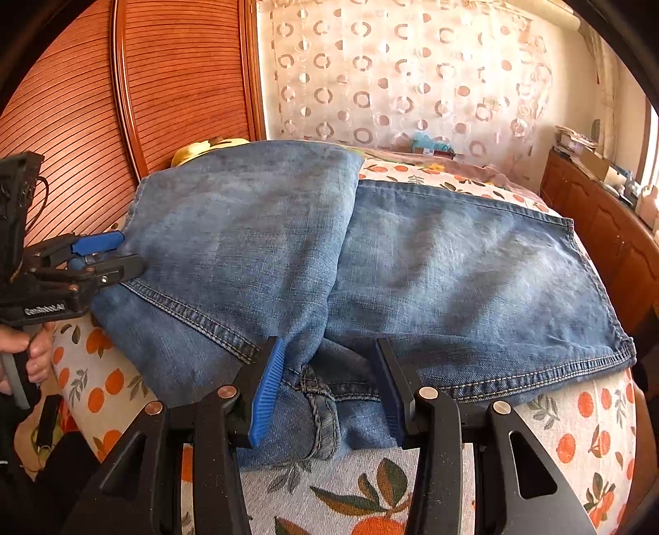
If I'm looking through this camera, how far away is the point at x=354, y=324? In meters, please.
approximately 0.130 m
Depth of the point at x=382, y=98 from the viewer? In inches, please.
approximately 59.1 in
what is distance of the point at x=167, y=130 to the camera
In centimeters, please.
approximately 65.4 cm
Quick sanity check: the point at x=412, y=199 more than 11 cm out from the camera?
yes
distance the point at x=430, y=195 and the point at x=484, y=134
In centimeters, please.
approximately 181.3 cm
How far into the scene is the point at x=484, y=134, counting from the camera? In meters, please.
approximately 1.380 m
